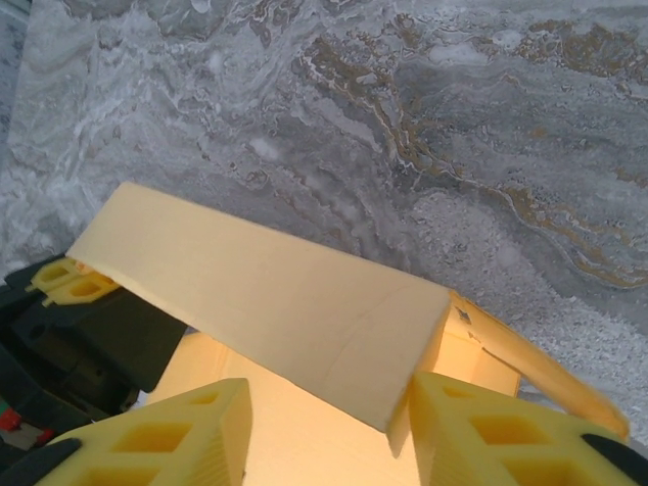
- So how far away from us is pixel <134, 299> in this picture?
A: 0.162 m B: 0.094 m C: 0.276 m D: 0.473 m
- A
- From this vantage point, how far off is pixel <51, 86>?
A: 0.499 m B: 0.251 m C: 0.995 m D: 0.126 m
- A
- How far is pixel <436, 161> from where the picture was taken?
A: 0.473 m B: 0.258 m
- B
